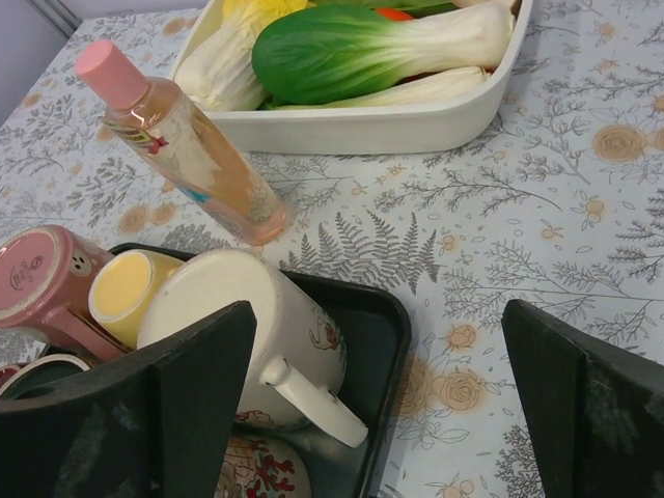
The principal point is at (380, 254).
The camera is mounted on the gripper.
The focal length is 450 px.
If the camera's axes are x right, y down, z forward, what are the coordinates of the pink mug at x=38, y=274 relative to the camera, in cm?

(-25.3, 1.5, 32.8)

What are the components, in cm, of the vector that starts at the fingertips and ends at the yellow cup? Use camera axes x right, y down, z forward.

(-17.6, 0.0, 16.6)

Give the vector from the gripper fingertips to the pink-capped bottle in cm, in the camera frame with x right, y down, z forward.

(-14.7, -10.6, 14.6)

